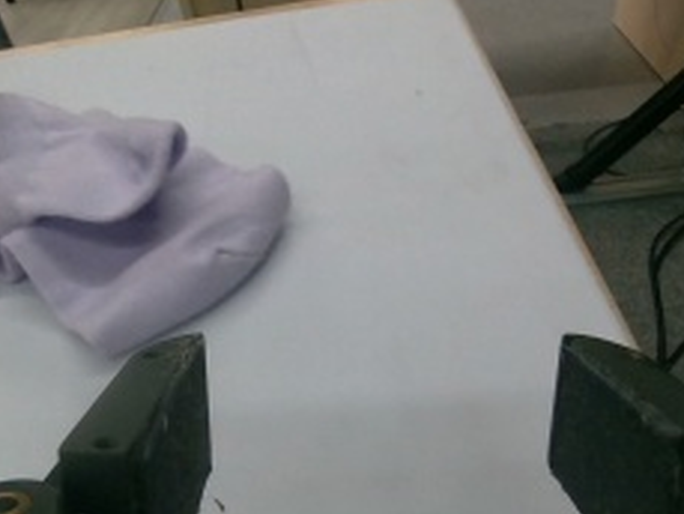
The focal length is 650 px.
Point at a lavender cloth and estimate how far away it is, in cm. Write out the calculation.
Location: (91, 207)
Endpoints: (47, 301), (125, 120)
Apparent span = √((125 - 47)² + (301 - 120)²) = 197 px
Real span ≈ 6.4 cm
Distance = focal length · real span / apparent span = 650 · 6.4 / 197 = 21.1 cm
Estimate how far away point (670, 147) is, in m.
1.337
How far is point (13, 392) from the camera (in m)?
0.187
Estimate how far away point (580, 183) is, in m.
1.252
